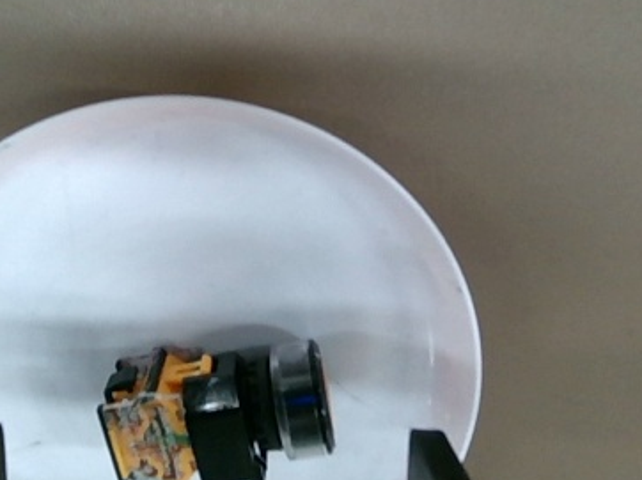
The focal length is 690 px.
To sit at the horizontal centre of the frame, the orange switch at [211, 417] should move right.
In this shot, the vertical image direction of the pink plate at [41, 227] with respect to the orange switch at [211, 417] is up.
As viewed by the camera, the gripper fingers sit, relative to the pink plate at [41, 227], on the right.
